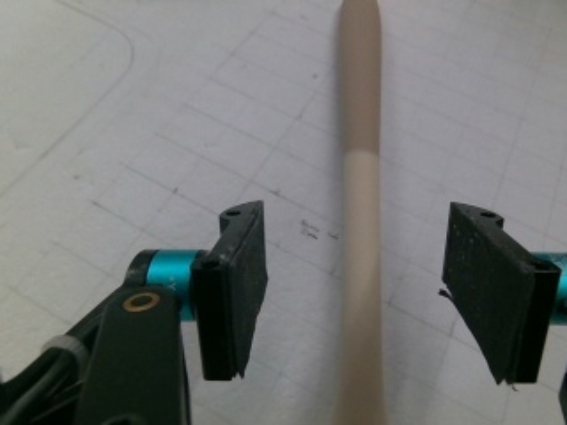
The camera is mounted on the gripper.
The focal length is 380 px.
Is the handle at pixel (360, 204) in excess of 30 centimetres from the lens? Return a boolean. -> false
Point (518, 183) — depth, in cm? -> 16 centimetres
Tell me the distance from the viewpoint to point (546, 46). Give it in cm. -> 20 centimetres
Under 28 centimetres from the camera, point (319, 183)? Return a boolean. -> true
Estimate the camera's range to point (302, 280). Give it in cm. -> 14 centimetres
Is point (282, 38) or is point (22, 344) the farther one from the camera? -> point (282, 38)
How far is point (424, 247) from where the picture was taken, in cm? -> 15 centimetres
